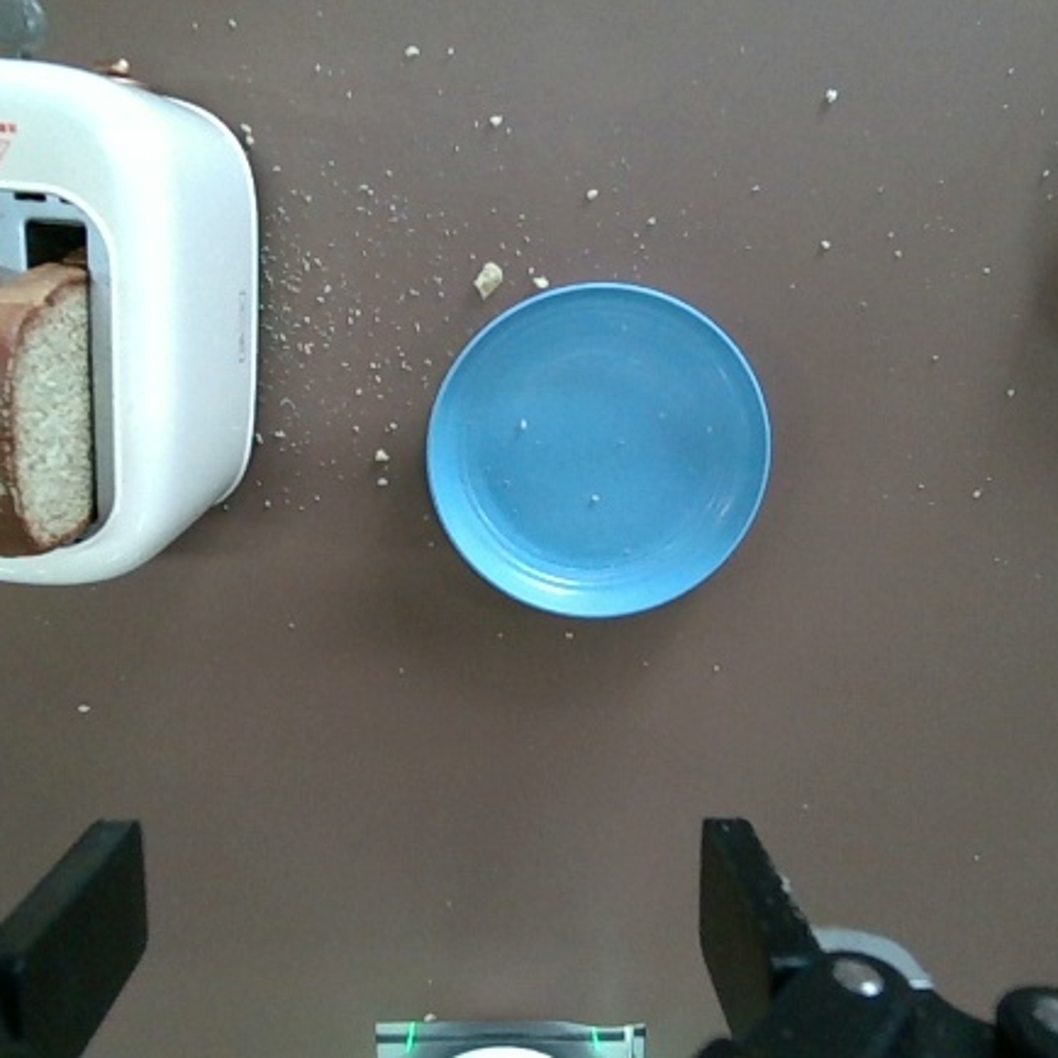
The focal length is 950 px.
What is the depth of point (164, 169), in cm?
39.1
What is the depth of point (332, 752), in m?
0.623
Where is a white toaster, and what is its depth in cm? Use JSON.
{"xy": [47, 162], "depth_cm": 37.4}
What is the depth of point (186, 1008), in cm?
67.9
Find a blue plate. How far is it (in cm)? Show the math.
Pixel: (600, 425)
Opposite edges: (427, 449), (769, 449)
Apparent size = 769 - 427 = 342 px
True size ≈ 19.7 cm
Depth = focal length * true size / apparent size = 950 * 19.7 / 342 = 54.7 cm
